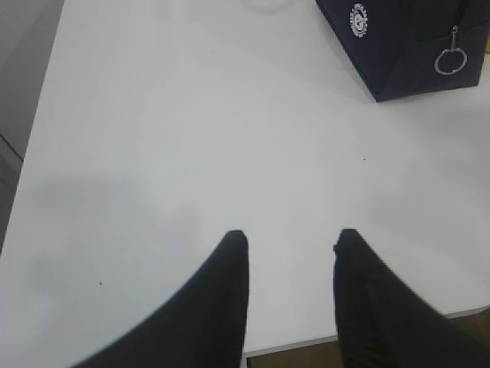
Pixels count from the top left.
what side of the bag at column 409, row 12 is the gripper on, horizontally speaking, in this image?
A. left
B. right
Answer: A. left
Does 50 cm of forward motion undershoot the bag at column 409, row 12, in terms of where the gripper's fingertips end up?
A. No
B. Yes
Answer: A. No
